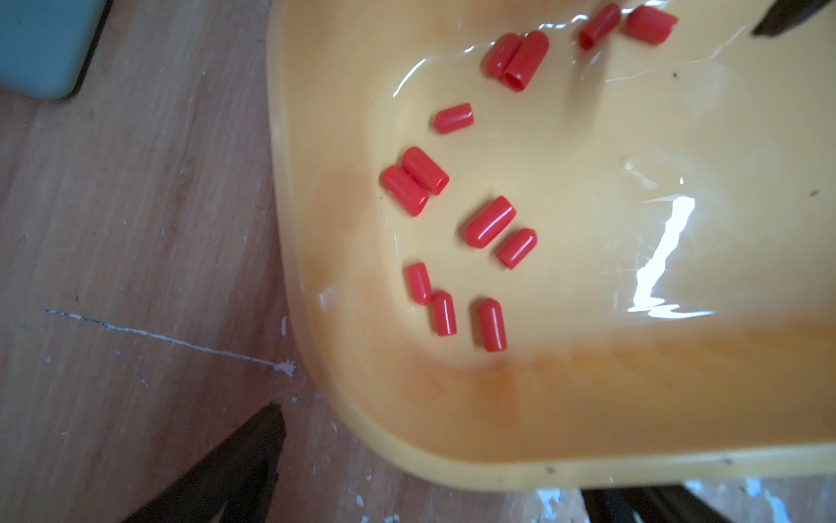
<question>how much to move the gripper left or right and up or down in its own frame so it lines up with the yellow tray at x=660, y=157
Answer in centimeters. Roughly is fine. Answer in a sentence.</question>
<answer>To line the gripper up with the yellow tray at x=660, y=157 in its own frame, it should move 10cm right and 7cm up.</answer>
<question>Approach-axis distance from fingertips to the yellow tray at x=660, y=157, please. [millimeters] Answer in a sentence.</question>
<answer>Along where the gripper points, the separation between its tips and the yellow tray at x=660, y=157 is 70mm.</answer>
